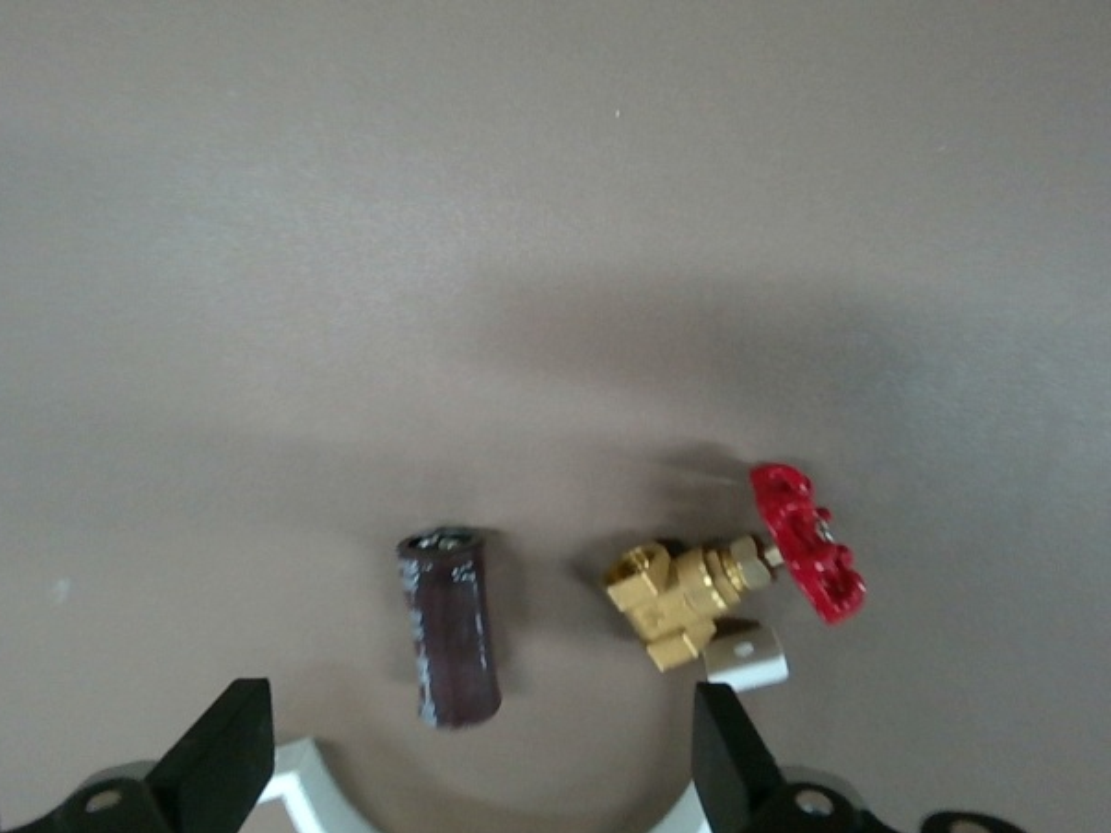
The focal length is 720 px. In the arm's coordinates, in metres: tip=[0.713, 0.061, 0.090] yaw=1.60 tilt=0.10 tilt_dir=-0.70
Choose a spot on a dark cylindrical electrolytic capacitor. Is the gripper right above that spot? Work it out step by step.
Dark cylindrical electrolytic capacitor: at (452, 627)
Spot straight below the gripper: (515, 583)
Error right in the image ≈ -0.018 m
Error up in the image ≈ -0.004 m
Image right, in the arm's axes = (cos(yaw), sin(yaw)) = (cos(1.60), sin(1.60)) = (-0.029, 1.000)
Image up, in the arm's axes = (-sin(yaw), cos(yaw)) = (-1.000, -0.029)
Move = error right * image right + error up * image up = -0.018 * (-0.029, 1.000) + (-0.004) * (-1.000, -0.029) = (0.005, -0.018) m
Goal = tip + move = (0.713, 0.061) + (0.005, -0.018) = (0.718, 0.043) m
Length of the move = sqrt(0.005^2 + (-0.018)^2) = 0.019 m
Lined up (within 0.02 m)? 0.019 < 0.02, so yes
